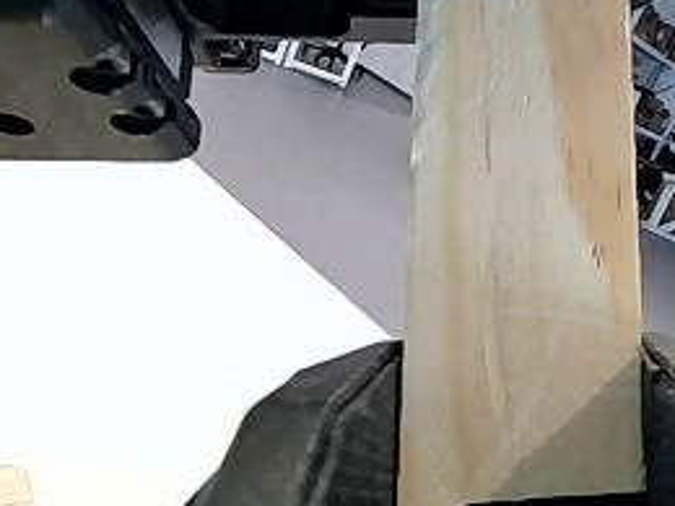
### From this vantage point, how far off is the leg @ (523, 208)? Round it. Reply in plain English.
About 10 cm from the camera.

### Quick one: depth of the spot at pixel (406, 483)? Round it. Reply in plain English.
Depth: 9 cm.

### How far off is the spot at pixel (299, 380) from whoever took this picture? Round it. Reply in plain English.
Approximately 9 cm.

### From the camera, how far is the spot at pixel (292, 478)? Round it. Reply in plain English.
7 cm, roughly.

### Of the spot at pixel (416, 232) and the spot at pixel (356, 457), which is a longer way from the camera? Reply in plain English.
The spot at pixel (416, 232) is the more distant one.

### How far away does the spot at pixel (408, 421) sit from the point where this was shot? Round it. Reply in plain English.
It's roughly 9 cm from the lens.

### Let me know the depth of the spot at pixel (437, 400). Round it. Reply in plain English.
Its depth is about 9 cm.

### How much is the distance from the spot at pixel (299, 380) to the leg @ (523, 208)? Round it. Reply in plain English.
Best guess: 4 cm.

